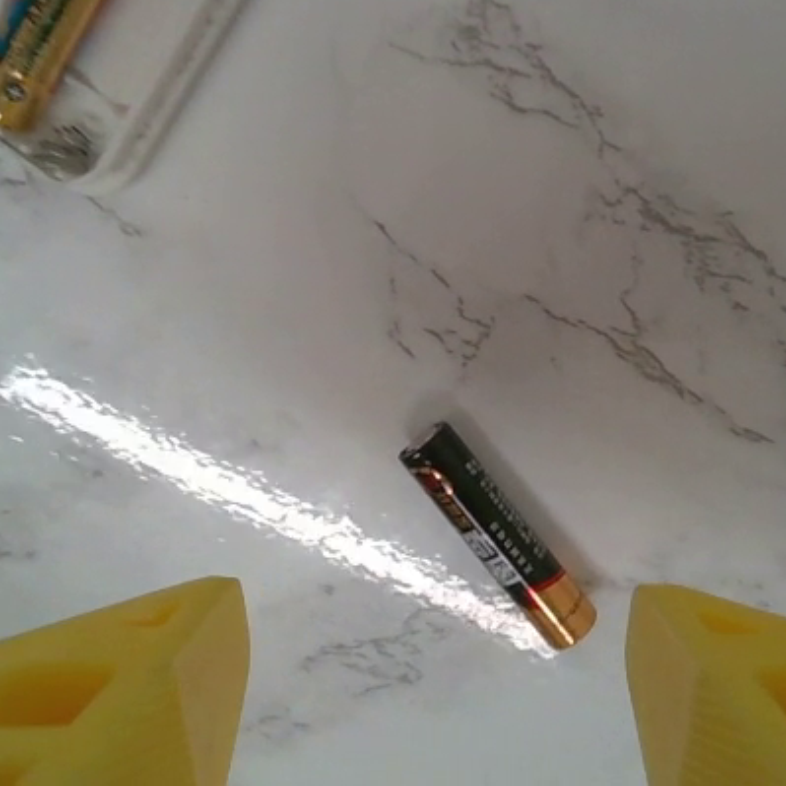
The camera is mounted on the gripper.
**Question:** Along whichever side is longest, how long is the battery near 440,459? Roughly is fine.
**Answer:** ~43 mm

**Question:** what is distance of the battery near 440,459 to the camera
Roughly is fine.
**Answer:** ~127 mm

